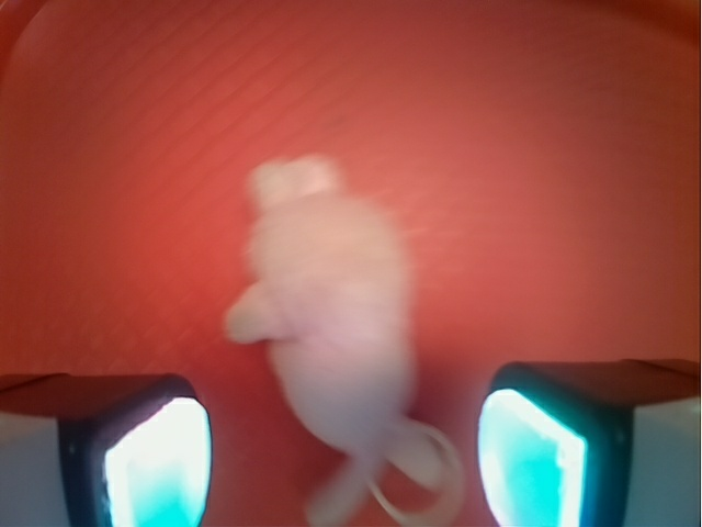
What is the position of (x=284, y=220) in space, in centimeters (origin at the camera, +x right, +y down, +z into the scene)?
(-1.5, -1.5, 11.1)

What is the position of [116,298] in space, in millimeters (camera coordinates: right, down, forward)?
(-71, 10, 115)

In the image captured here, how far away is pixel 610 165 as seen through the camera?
119mm

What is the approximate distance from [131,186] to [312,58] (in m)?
0.074

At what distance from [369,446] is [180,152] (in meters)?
0.113

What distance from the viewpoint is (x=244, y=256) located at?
0.116 m

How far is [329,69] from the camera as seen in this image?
4.69 inches

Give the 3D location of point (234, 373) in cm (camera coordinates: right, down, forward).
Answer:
(-3.2, 3.4, 11.5)

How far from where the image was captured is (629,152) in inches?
4.71

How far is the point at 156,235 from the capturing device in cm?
11.6

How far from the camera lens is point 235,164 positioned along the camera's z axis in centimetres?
11.7

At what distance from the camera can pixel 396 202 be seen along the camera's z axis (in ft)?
0.386

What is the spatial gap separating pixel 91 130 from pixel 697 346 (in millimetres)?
229

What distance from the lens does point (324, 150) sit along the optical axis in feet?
0.387

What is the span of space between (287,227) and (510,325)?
3.08 inches

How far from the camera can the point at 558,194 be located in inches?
4.67

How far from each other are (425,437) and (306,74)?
125mm

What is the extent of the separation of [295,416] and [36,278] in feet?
0.323
